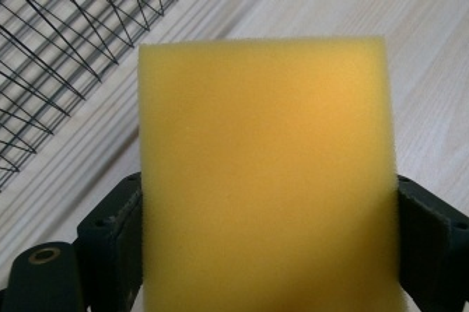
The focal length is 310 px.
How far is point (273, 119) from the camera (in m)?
0.07
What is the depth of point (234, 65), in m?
0.07
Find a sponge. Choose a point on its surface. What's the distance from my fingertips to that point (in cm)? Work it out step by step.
Where the fingertips would meet: at (262, 188), depth ≈ 11.4 cm
Sponge: at (265, 189), depth ≈ 7.1 cm
Ahead = object depth − fingertip depth = 7.1 − 11.4 = -4.3 cm
Right of the fingertips ≈ -0.3 cm
Down from the fingertips ≈ -0.2 cm
Straight-line distance = √(ahead² + right² + down²) = √((-4.3)² + (-0.3)² + (-0.2)²) = 4.3 cm
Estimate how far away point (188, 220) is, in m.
0.07
